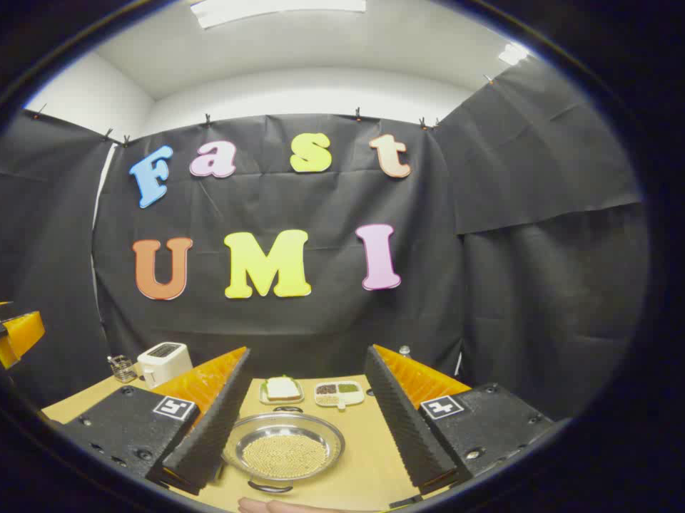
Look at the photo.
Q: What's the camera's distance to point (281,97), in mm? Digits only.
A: 1089
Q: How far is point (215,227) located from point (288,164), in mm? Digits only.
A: 451
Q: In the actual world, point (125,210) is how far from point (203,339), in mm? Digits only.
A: 801
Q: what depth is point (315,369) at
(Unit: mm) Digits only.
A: 840
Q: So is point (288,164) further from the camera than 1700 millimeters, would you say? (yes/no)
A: no
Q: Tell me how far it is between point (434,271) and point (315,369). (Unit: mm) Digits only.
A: 694
